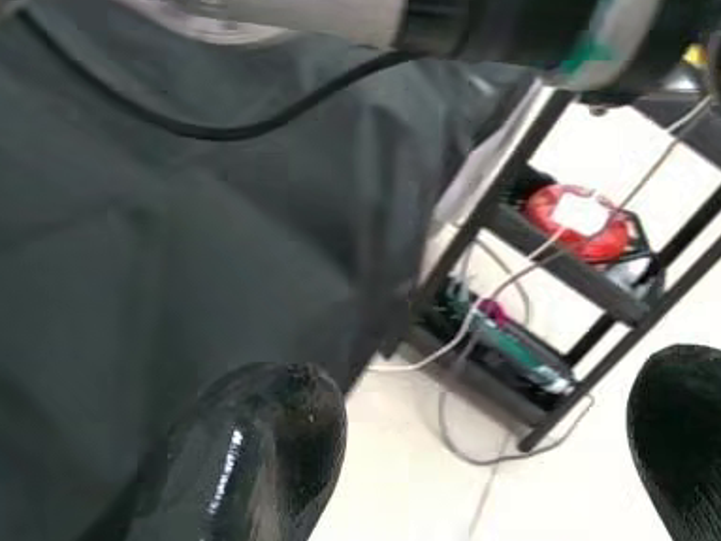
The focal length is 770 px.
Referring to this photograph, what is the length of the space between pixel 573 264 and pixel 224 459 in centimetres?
101.1

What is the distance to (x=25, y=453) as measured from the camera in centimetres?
20.3

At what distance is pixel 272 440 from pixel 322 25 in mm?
113

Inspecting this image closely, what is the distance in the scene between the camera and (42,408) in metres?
0.21

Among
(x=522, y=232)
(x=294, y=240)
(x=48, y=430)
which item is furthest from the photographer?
(x=522, y=232)

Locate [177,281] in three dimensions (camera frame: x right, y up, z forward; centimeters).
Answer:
(-6.4, -0.4, 27.8)

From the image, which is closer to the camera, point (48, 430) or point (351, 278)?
point (48, 430)

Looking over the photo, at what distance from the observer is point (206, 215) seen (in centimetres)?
30.2

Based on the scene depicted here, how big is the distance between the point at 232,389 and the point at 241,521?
0.02 meters

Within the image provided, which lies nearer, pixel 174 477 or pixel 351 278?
pixel 174 477

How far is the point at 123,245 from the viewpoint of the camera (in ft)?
0.88

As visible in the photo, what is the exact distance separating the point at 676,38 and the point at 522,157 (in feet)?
2.70

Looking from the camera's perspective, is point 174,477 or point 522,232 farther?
point 522,232

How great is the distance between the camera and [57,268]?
0.25 metres

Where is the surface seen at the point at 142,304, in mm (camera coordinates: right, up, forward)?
(-72, -12, 260)

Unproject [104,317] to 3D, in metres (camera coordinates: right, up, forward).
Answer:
(-0.080, -0.015, 0.247)

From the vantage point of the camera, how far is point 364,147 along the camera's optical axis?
0.37 meters

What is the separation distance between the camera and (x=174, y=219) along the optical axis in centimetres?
29.0

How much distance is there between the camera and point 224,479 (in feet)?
0.22

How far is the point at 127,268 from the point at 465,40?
146 millimetres

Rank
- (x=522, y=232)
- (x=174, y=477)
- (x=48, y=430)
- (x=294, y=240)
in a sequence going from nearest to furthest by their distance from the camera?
1. (x=174, y=477)
2. (x=48, y=430)
3. (x=294, y=240)
4. (x=522, y=232)

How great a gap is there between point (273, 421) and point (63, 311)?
178 mm

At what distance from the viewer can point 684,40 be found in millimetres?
168
